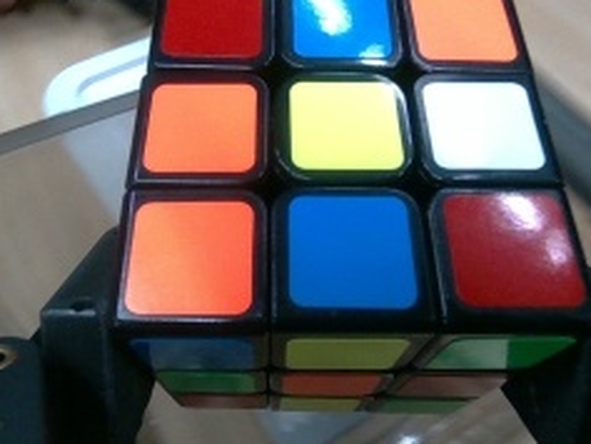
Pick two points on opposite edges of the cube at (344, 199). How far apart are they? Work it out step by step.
Real size ≈ 5.8 cm
Edges: (128, 194), (567, 205)
Size in the image = √((567 − 128)² + (205 − 194)²) = 439 px
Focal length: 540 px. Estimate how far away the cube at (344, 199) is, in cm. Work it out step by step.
Distance = focal length × real size / size in the image = 540 × 5.8 / 439 = 7.1 cm
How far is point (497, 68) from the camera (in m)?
0.081
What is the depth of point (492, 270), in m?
0.067
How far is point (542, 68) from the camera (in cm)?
43.5
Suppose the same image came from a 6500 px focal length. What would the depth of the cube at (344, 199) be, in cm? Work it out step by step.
Distance = focal length × real size / size in the image = 6500 × 5.8 / 439 = 85.9 cm
